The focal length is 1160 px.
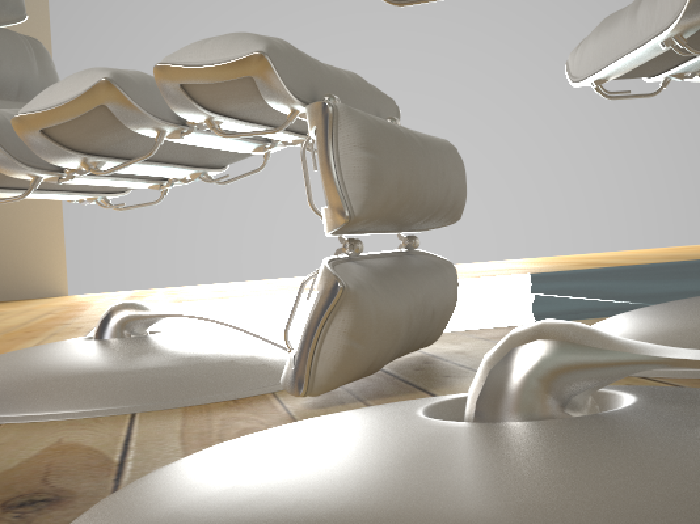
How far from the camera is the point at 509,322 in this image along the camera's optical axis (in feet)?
6.77

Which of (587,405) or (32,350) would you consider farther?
(32,350)

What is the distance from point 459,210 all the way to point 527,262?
4.74 m

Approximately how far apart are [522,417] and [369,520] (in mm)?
143

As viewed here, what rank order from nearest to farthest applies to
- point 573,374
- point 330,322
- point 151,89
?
point 573,374 < point 330,322 < point 151,89

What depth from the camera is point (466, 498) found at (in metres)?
0.47

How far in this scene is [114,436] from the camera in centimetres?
108

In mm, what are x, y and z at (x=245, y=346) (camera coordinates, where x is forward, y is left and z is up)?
(1415, 126, -102)

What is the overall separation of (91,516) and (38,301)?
5.57 m

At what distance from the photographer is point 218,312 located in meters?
3.32

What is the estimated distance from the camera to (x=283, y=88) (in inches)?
45.9

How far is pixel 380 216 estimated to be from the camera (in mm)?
1197

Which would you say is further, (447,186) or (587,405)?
(447,186)

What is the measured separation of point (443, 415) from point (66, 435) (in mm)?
575

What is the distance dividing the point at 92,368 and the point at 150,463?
0.40 metres

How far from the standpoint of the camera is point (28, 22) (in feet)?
22.1

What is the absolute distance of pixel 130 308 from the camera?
147 centimetres

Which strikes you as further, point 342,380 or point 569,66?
point 569,66

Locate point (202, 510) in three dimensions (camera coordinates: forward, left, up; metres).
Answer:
(0.52, 0.06, -0.11)

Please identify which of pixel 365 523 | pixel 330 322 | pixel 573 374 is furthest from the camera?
pixel 330 322

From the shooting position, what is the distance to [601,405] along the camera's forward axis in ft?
2.07

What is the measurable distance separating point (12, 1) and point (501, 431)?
4.73 ft

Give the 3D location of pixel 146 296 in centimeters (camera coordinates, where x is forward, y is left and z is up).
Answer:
(542, 94, -16)
